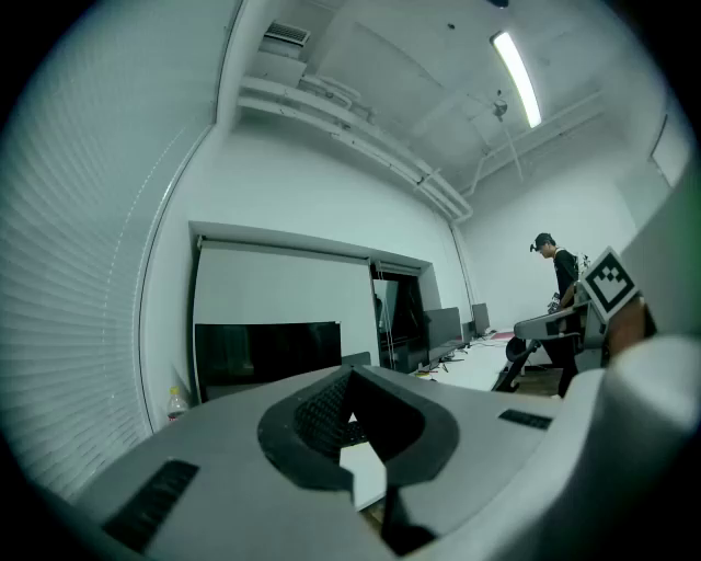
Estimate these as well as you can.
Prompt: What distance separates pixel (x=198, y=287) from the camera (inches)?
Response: 30.5in

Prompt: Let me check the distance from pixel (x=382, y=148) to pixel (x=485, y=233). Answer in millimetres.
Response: 2264mm

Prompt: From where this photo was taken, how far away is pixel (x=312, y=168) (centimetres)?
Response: 132.4cm

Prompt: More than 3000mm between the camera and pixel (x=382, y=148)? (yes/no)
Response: no

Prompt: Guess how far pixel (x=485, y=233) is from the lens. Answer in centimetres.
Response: 238.3cm

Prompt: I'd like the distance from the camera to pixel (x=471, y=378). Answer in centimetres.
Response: 79.8cm

